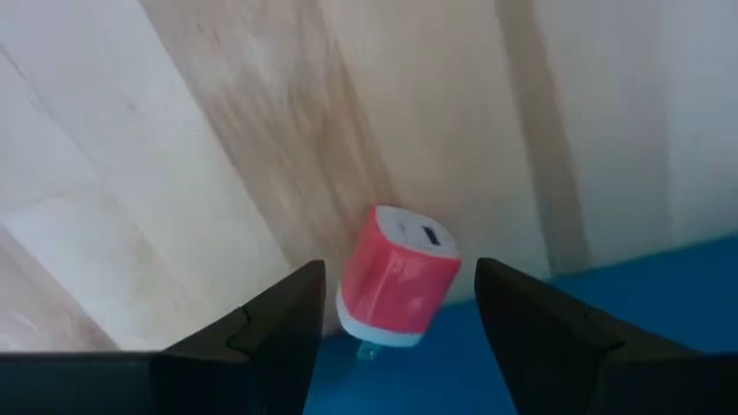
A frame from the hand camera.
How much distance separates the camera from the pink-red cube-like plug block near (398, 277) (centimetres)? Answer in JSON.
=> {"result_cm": 11}
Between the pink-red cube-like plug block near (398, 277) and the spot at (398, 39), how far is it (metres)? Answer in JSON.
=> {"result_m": 0.07}
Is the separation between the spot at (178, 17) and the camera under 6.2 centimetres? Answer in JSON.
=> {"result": false}
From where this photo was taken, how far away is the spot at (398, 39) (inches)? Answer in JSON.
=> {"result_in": 4}
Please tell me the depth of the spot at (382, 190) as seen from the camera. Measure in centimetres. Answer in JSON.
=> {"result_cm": 13}
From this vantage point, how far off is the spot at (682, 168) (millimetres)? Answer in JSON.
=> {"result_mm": 122}
